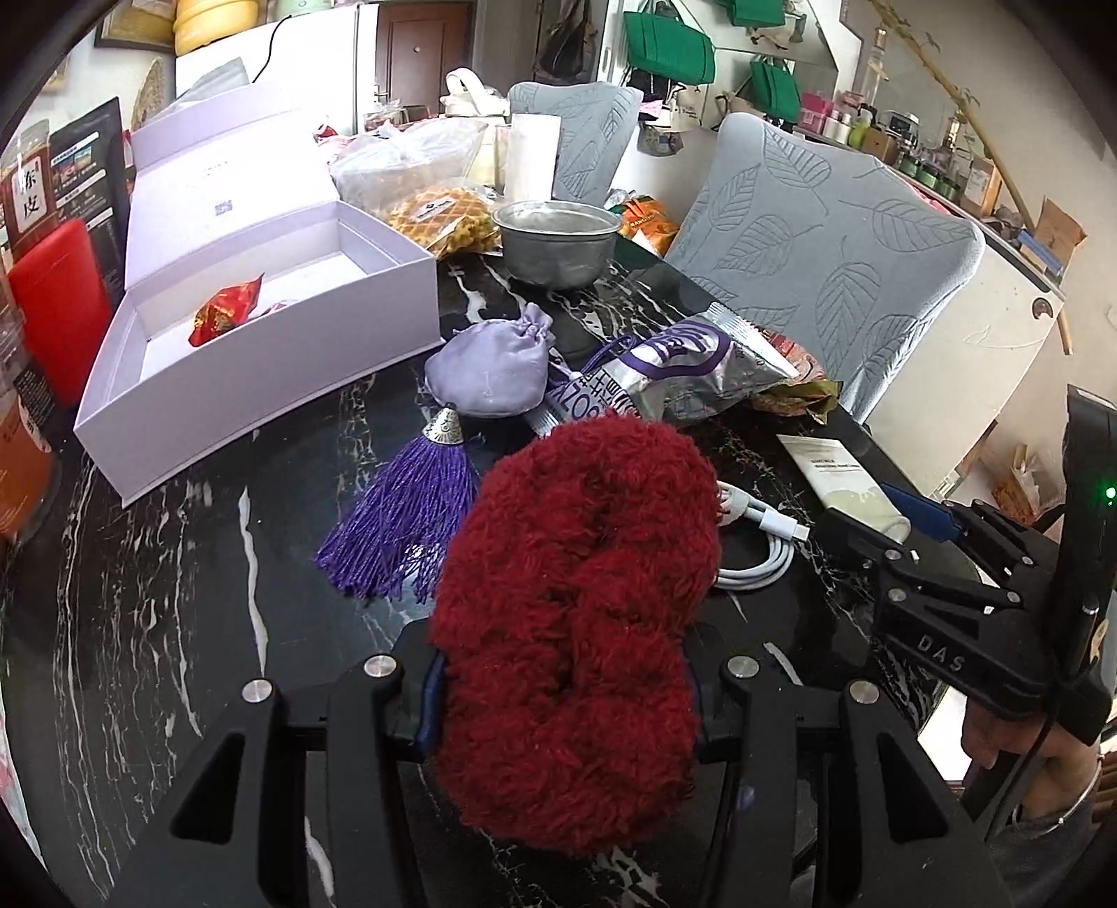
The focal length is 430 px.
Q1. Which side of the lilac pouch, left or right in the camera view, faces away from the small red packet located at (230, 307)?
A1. right

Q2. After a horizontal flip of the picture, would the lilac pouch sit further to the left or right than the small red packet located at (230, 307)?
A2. left

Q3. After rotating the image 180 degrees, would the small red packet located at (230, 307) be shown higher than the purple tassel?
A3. no

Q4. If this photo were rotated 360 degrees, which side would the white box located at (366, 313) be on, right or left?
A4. left

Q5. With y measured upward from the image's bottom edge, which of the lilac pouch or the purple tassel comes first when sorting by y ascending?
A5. the purple tassel

